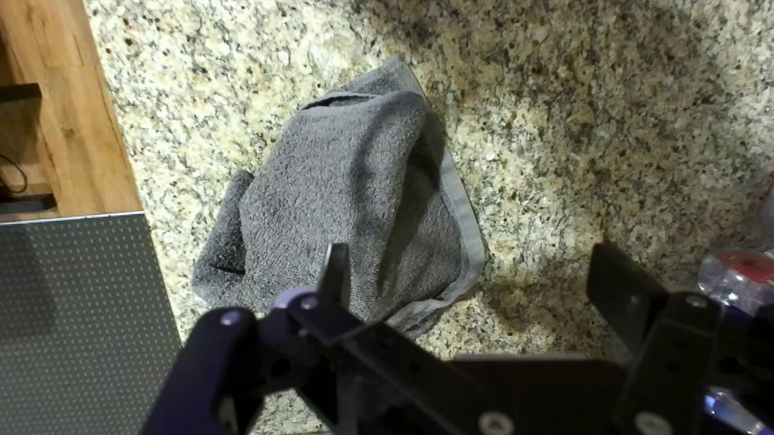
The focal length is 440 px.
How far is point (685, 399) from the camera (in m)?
0.074
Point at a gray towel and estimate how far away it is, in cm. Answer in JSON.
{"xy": [355, 185], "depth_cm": 33.5}
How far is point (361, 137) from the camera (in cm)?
35.4
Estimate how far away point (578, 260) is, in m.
0.518
